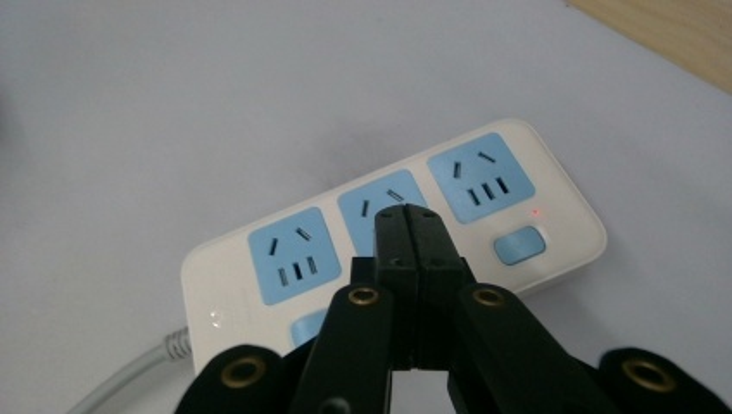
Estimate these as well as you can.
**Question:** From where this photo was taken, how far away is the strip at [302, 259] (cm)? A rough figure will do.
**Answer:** 15

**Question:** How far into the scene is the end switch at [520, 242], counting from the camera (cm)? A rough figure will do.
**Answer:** 14

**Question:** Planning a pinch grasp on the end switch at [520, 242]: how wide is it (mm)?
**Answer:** 12

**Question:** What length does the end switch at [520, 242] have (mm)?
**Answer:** 19

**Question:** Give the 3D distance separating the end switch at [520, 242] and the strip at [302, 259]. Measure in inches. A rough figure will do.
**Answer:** 3

